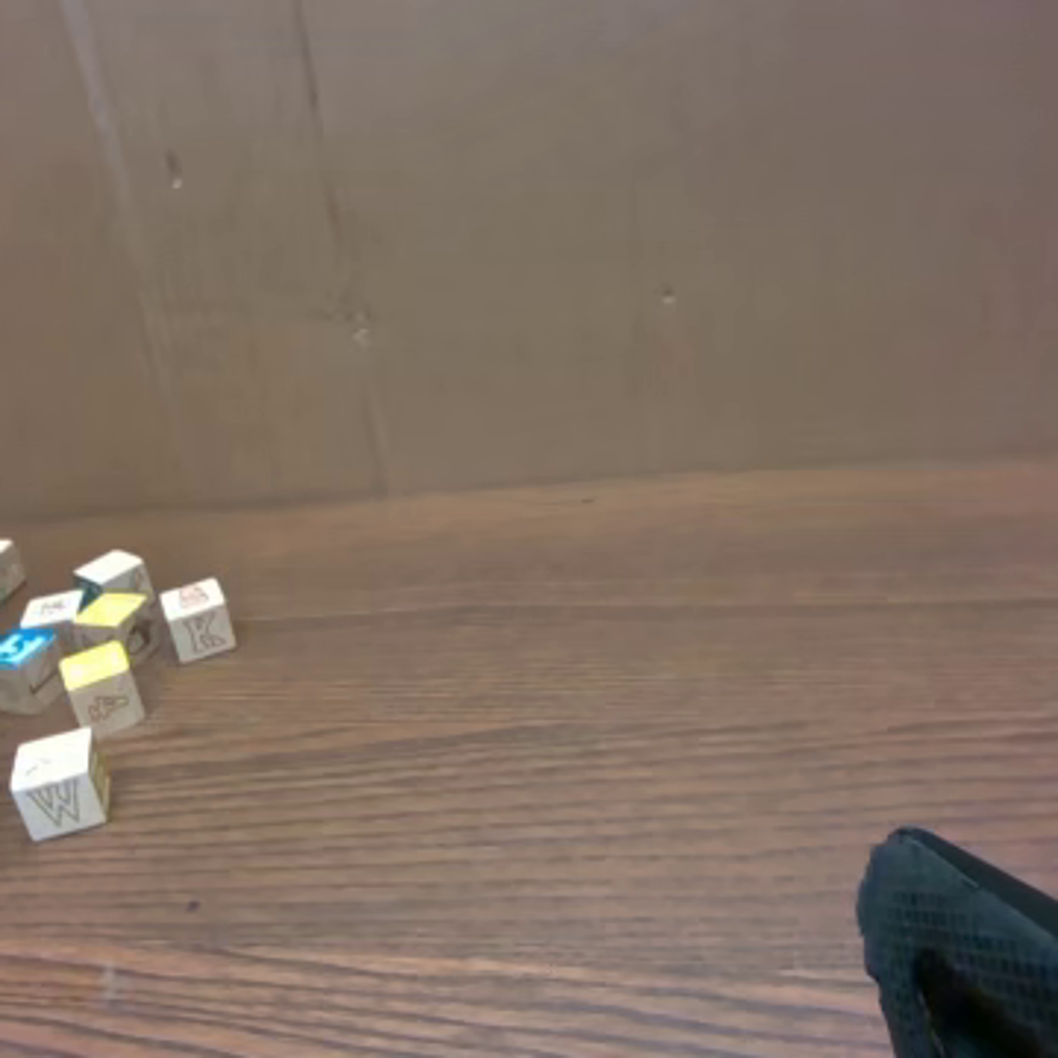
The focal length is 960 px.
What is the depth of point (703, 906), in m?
0.31
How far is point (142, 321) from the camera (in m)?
0.65
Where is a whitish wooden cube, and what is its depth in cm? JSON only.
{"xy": [60, 780], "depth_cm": 37.9}
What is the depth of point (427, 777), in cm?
39.0
